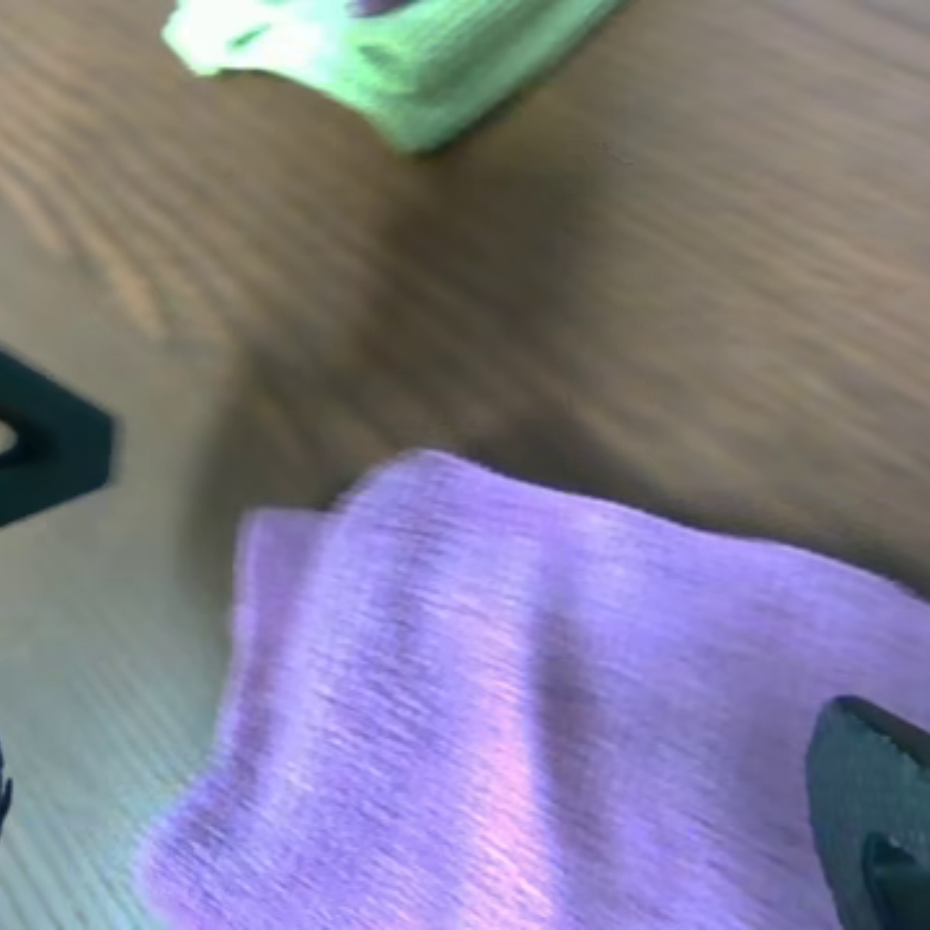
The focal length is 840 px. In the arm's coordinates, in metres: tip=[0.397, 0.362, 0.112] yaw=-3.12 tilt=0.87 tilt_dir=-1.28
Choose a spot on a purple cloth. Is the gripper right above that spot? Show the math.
Purple cloth: at (538, 667)
Where the gripper would land: (507, 787)
Gap right in the image ≈ 0.006 m
Gap up in the image ≈ 0.022 m
Image right, in the arm's axes = (cos(yaw), sin(yaw)) = (cos(-3.12), sin(-3.12)) = (-1.000, -0.022)
Image up, in the arm's axes = (-sin(yaw), cos(yaw)) = (0.022, -1.000)
Move = gap right × image right + gap up × image up = 0.006 × (-1.000, -0.022) + 0.022 × (0.022, -1.000) = (-0.006, -0.022) m
New position = tip + move = (0.397, 0.362) + (-0.006, -0.022) = (0.391, 0.340) m
Distance to move = √((-0.006)² + (-0.022)²) = 0.023 m
Lined up (within 0.02 m)? 0.023 ≥ 0.02, so no
